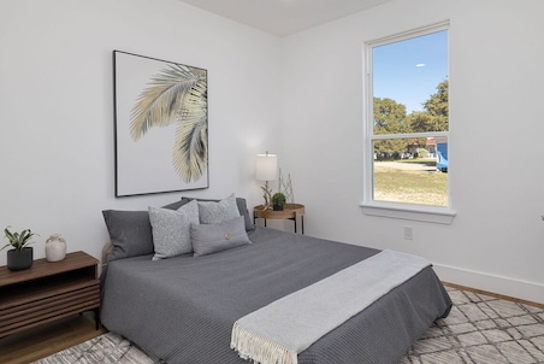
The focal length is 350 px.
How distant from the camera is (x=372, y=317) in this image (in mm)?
1871

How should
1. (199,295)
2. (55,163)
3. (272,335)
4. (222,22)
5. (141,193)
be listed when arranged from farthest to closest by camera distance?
(222,22), (141,193), (55,163), (199,295), (272,335)

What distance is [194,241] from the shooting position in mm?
2889

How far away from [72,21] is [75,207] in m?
1.51

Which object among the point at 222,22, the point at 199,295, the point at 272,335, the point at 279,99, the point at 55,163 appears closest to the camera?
the point at 272,335

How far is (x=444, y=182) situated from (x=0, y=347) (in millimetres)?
3808

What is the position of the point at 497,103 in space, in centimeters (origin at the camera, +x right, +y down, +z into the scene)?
(197, -69, 295)

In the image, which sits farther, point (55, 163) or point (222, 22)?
point (222, 22)

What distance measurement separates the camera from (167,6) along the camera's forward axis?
132 inches

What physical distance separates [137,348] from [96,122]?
1793mm

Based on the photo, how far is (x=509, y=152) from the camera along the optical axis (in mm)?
2924

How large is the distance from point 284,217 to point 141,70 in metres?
2.12

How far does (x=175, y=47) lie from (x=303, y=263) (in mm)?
2449

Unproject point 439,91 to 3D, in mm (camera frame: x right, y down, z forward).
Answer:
(1682, -915, 3387)

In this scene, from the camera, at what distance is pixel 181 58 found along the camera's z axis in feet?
11.5

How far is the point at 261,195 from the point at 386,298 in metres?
2.61

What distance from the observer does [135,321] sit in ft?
7.69

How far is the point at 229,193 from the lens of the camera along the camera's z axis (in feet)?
13.3

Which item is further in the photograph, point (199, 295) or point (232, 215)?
point (232, 215)

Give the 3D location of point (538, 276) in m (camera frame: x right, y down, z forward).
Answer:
(2.19, 0.77, 2.87)

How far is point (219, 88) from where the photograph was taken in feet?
12.7

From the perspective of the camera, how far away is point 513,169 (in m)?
2.92
